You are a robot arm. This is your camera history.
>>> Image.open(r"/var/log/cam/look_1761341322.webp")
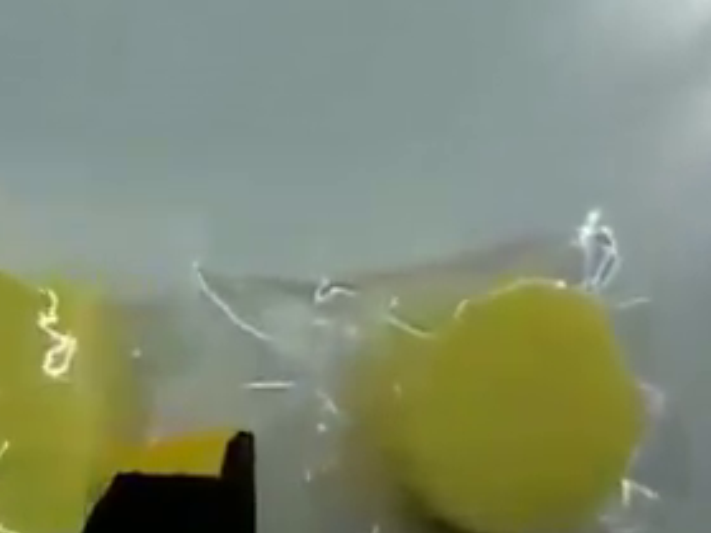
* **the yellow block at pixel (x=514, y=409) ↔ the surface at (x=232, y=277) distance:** 8.6 cm
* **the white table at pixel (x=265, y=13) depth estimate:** 18.7 cm
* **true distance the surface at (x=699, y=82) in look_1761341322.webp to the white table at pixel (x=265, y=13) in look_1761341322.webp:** 34.6 cm
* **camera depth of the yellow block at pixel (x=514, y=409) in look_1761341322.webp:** 13.2 cm
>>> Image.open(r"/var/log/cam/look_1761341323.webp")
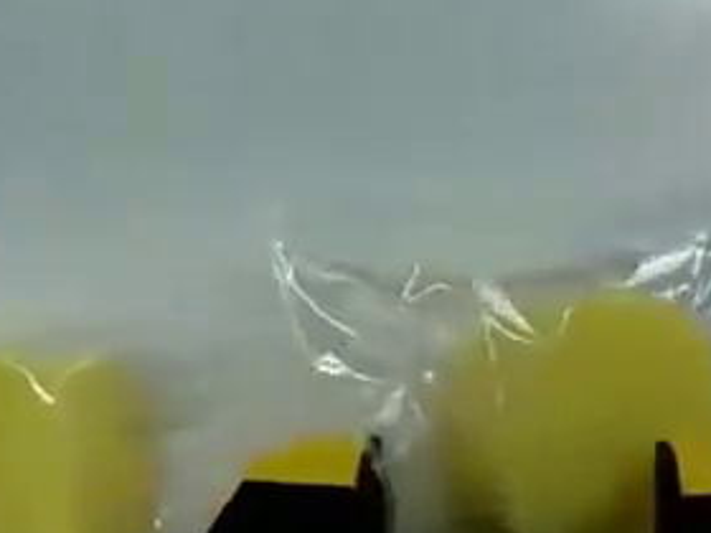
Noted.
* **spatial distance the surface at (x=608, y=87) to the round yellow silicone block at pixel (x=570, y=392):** 15.5 cm
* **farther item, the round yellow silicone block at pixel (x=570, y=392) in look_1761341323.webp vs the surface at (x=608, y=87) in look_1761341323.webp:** the surface at (x=608, y=87) in look_1761341323.webp
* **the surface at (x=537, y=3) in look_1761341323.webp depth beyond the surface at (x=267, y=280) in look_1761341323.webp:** 6.3 cm
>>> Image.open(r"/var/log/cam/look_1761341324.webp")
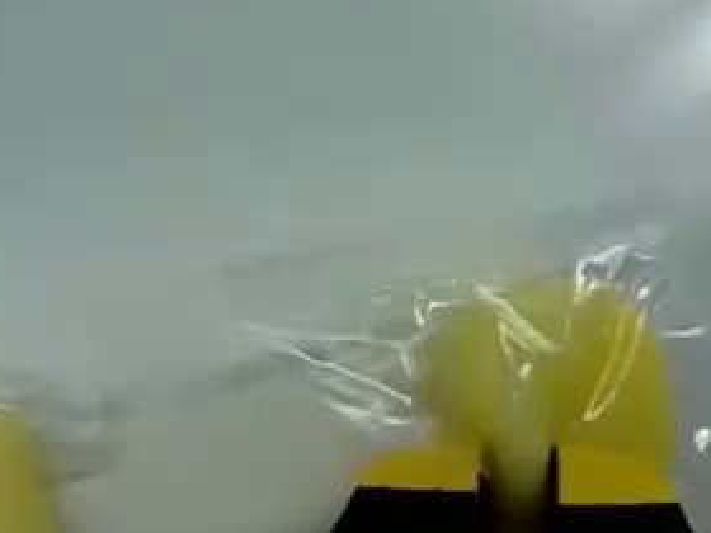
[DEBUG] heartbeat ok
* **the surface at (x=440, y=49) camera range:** 19.4 cm
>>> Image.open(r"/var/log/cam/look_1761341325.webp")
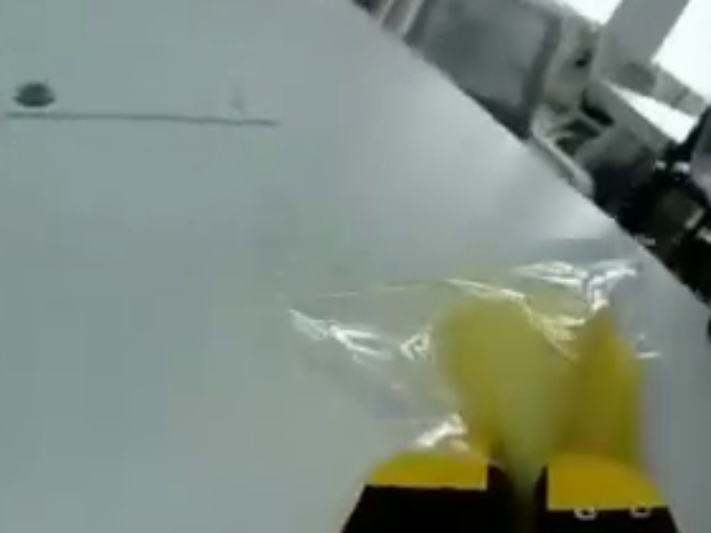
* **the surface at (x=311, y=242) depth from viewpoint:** 40.8 cm
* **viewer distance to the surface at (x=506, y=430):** 9.9 cm
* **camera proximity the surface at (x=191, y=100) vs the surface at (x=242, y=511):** the surface at (x=242, y=511)
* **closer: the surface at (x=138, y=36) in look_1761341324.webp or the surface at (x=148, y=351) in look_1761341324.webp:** the surface at (x=148, y=351) in look_1761341324.webp
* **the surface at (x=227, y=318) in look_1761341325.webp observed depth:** 32.2 cm
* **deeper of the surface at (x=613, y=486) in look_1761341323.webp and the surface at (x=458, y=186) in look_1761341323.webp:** the surface at (x=458, y=186) in look_1761341323.webp
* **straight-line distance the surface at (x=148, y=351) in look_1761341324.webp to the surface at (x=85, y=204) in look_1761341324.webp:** 3.9 cm
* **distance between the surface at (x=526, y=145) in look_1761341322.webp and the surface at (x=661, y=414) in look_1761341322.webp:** 13.7 cm
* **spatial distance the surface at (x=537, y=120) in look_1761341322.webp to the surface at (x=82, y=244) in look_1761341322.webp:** 19.9 cm
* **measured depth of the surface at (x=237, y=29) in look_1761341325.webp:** 64.1 cm
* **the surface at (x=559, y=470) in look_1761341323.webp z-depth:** 10.5 cm
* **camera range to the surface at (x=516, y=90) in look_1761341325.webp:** 133.5 cm
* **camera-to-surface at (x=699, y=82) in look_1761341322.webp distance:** 34.1 cm
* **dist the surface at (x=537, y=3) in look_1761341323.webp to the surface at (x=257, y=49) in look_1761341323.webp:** 12.8 cm
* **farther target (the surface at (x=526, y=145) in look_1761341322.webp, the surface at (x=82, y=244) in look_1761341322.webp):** the surface at (x=526, y=145) in look_1761341322.webp
